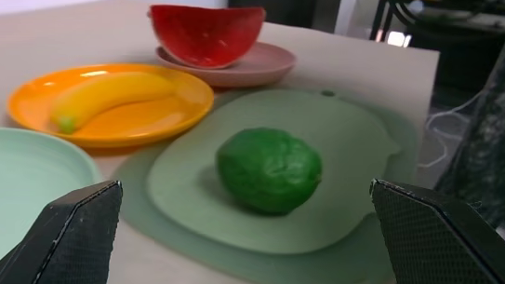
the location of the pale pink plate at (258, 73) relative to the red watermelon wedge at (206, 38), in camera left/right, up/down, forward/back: 61 mm to the right, 63 mm down and 67 mm back
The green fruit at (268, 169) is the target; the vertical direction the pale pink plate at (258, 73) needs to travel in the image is down.
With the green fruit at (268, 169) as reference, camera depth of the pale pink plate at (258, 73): farther.
